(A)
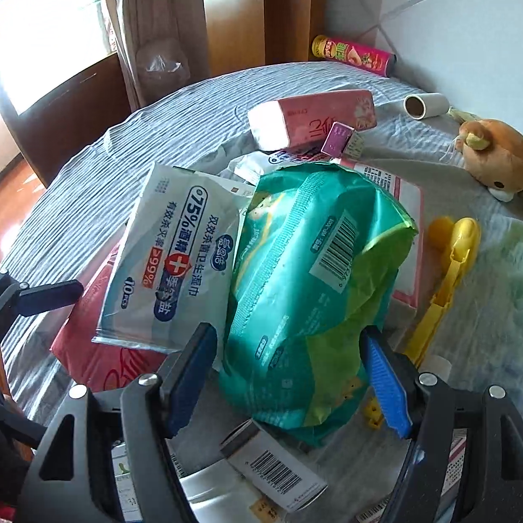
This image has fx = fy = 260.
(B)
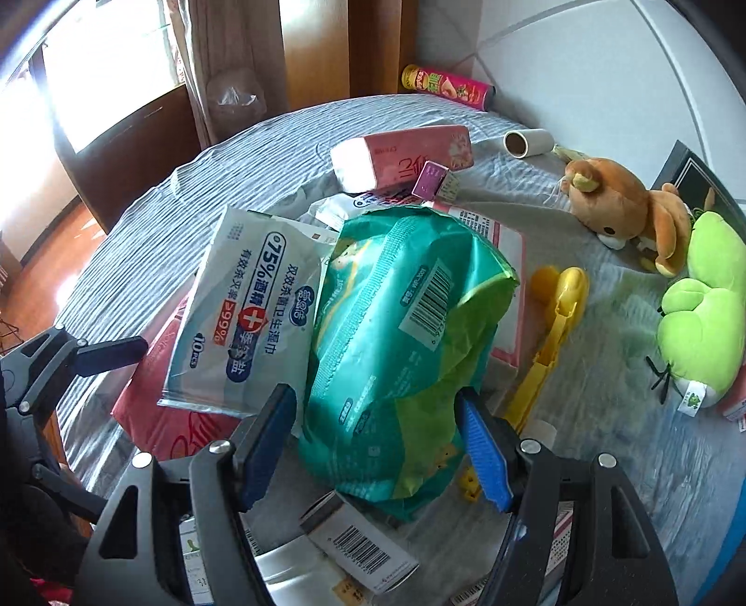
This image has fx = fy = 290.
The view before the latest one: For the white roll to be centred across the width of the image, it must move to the left.
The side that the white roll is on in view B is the right.
